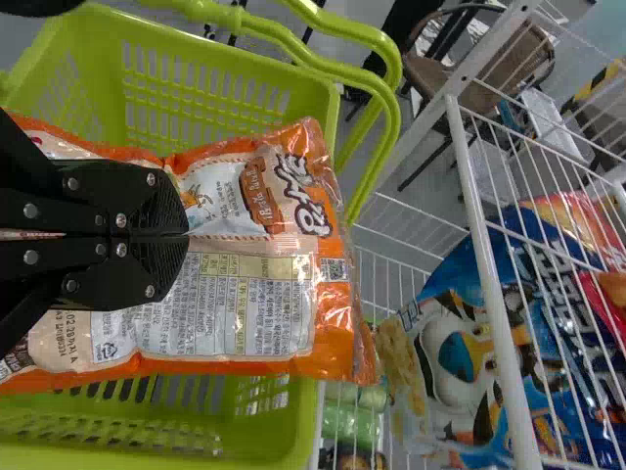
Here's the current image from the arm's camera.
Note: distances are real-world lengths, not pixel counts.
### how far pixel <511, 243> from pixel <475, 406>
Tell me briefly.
approx 17.5 centimeters

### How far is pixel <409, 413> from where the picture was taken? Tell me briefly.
Maybe 44.8 centimeters.

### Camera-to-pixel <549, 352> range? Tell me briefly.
Somewhere near 36.9 centimeters.

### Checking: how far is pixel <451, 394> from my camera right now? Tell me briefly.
Close to 41.2 centimeters.

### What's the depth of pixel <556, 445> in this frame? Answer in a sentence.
I'd say 33.9 centimeters.

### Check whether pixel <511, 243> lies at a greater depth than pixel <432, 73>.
no

